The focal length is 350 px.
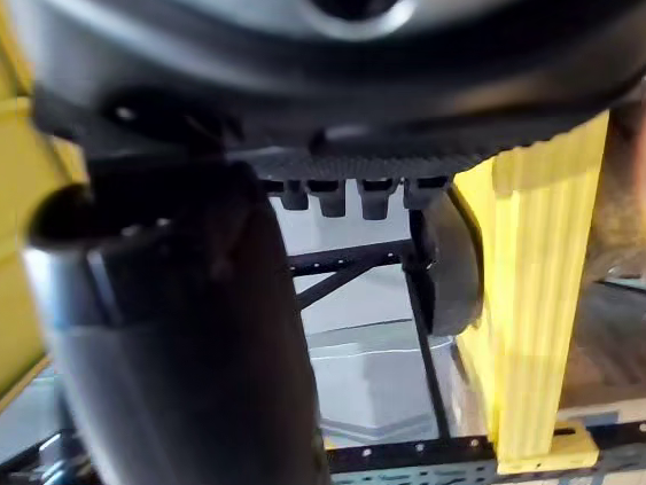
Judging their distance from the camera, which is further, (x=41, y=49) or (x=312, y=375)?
(x=312, y=375)

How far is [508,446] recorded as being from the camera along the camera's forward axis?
322 mm

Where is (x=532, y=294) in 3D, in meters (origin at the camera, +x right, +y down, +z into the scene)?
(0.124, 0.031, 0.206)

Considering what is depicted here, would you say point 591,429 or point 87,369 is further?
point 591,429

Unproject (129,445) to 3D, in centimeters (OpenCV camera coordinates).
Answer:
(-3.0, 3.1, 5.3)

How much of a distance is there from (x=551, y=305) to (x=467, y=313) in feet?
0.192

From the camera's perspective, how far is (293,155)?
6.3 centimetres

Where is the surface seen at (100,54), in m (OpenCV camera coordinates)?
(-0.029, -0.024, 0.045)

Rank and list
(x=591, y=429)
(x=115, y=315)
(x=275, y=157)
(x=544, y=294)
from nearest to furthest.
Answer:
1. (x=115, y=315)
2. (x=275, y=157)
3. (x=544, y=294)
4. (x=591, y=429)

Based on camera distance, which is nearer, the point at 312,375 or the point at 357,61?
the point at 357,61

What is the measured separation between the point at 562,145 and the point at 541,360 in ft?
0.516

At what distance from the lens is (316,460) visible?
68 mm

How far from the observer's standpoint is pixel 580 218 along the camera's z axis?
0.579 feet

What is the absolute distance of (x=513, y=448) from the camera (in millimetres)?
322

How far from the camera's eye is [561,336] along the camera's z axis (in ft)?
0.745

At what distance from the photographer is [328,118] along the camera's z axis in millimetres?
54

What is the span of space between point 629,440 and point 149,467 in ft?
1.455

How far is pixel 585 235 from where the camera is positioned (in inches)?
7.15

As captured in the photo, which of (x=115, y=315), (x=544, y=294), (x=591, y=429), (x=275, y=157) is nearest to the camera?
(x=115, y=315)

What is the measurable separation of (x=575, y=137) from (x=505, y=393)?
20.0 centimetres

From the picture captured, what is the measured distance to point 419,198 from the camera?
0.101 meters

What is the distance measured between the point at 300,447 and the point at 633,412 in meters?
0.448

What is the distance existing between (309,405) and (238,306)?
0.027 metres
